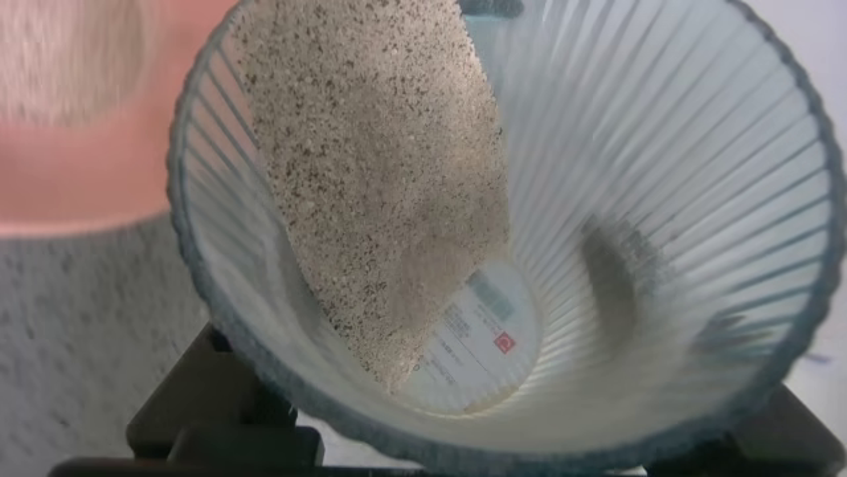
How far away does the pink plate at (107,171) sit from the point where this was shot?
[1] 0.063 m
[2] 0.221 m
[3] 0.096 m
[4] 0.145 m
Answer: 4
